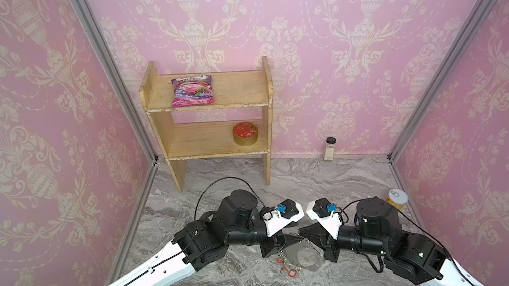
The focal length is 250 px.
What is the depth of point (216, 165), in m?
1.21
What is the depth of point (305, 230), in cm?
60.8
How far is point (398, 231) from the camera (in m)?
0.49
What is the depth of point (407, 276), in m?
0.46
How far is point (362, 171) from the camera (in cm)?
118.0
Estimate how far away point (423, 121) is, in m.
1.06
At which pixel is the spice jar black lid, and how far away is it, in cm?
(330, 141), 117.3 cm
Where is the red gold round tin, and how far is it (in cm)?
(245, 134), 96.5 cm
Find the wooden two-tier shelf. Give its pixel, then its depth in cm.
(180, 142), 99.0 cm
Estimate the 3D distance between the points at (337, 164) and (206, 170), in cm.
63.2
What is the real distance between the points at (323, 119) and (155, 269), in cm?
92.0
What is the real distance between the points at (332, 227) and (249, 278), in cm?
42.4
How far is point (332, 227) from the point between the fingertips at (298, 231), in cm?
9.3
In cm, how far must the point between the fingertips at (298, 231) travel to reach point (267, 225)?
10.7
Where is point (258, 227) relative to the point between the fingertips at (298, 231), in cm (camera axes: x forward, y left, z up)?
-7.6, 10.0, 2.6
